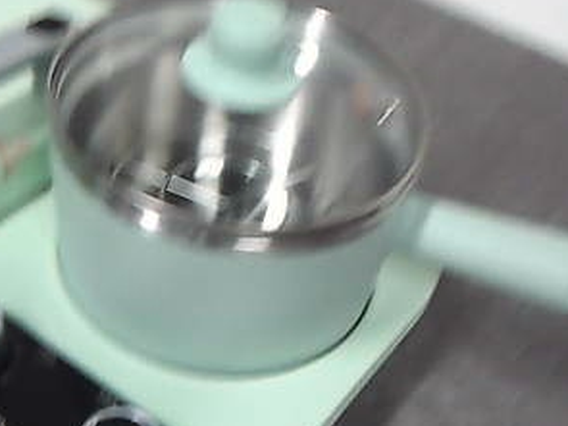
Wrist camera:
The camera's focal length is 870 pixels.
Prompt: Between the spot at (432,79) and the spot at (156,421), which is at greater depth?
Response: the spot at (432,79)

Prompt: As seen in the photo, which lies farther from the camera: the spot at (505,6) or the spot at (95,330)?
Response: the spot at (505,6)

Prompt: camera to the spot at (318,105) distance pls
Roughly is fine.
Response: 15 inches

